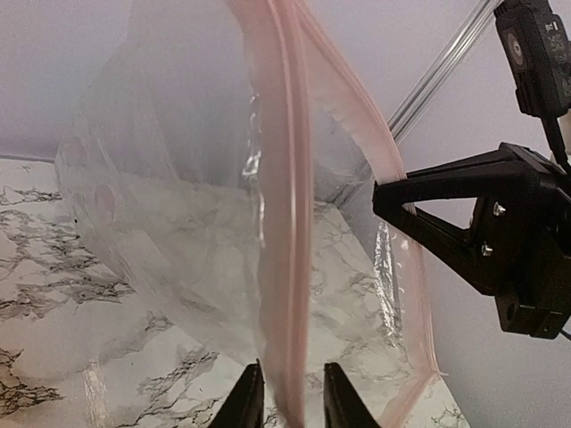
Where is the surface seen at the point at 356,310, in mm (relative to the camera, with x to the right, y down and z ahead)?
(111, 154, 487)

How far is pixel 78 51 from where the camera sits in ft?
0.91

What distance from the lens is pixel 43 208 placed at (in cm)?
28.7

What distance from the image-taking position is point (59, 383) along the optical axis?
18.2cm

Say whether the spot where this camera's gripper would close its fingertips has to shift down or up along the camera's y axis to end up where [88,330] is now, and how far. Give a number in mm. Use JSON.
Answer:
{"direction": "down", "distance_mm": 55}

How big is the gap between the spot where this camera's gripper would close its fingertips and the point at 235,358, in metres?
0.24

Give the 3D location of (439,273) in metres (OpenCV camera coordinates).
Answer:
(0.288, 0.104, 0.531)

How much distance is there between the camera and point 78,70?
0.970 ft

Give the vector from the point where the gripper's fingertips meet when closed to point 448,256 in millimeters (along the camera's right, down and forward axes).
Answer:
(79, -35, 46)

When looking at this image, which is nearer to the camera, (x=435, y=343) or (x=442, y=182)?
(x=442, y=182)

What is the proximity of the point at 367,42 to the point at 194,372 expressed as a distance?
54.4 centimetres

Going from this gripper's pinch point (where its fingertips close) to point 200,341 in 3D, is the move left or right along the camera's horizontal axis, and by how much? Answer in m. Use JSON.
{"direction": "left", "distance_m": 0.099}

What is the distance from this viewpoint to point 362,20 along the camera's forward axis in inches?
16.18

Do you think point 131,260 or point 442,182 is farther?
point 131,260

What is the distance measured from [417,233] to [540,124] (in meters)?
0.48

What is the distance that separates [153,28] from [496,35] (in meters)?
0.63

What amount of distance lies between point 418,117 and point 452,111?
8.1cm

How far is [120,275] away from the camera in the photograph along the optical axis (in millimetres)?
300

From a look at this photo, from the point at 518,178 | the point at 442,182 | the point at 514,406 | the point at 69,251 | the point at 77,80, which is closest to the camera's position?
the point at 518,178

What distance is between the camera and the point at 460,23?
0.47 meters

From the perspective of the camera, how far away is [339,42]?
0.43 metres

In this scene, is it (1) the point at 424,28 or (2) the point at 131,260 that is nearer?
(2) the point at 131,260

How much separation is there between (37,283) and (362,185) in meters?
0.68

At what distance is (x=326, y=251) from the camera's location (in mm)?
570

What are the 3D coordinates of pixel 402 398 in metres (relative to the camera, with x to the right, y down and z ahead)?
(0.168, 0.268, 0.378)

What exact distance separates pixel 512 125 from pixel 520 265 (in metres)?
0.48

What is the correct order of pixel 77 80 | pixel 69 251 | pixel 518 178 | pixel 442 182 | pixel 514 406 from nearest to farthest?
pixel 518 178
pixel 442 182
pixel 69 251
pixel 77 80
pixel 514 406
